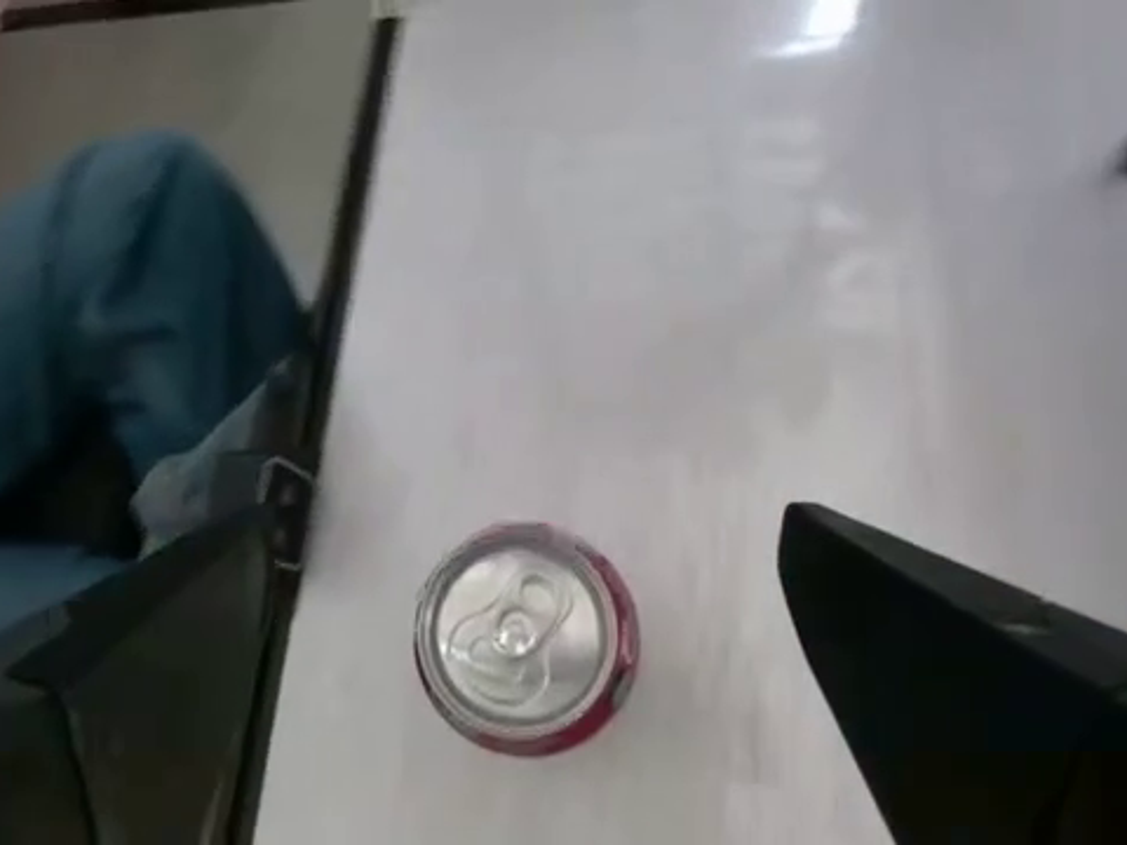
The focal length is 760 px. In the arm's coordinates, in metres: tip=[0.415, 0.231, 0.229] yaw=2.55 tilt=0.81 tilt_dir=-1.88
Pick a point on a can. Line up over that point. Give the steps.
Can: pixel (529, 634)
Where the gripper would land: (607, 640)
Gap right in the image: about -0.021 m
Gap up in the image: about 0.002 m
Image right, in the arm's axes = (cos(yaw), sin(yaw)) = (cos(2.55), sin(2.55)) = (-0.830, 0.558)
Image up, in the arm's axes = (-sin(yaw), cos(yaw)) = (-0.558, -0.830)
Move = gap right * image right + gap up * image up = -0.021 * (-0.830, 0.558) + 0.002 * (-0.558, -0.830) = (0.016, -0.013) m
New position = tip + move = (0.415, 0.231) + (0.016, -0.013) = (0.431, 0.218) m
Length of the move = sqrt(0.016^2 + (-0.013)^2) = 0.021 m
Lined up before moving (within 0.02 m)? 0.021 >= 0.02, so no
